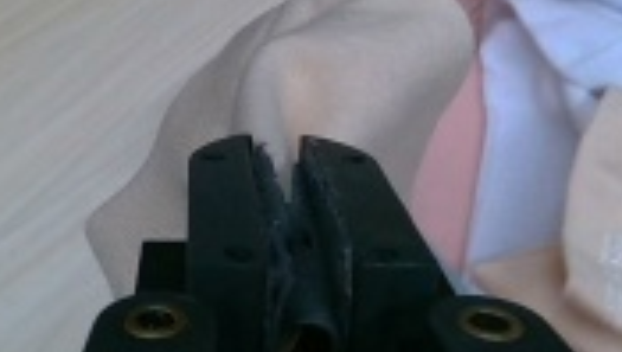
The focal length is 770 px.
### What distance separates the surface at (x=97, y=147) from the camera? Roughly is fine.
33 cm

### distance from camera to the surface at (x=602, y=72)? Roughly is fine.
31 cm

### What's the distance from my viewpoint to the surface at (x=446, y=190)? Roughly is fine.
33 cm

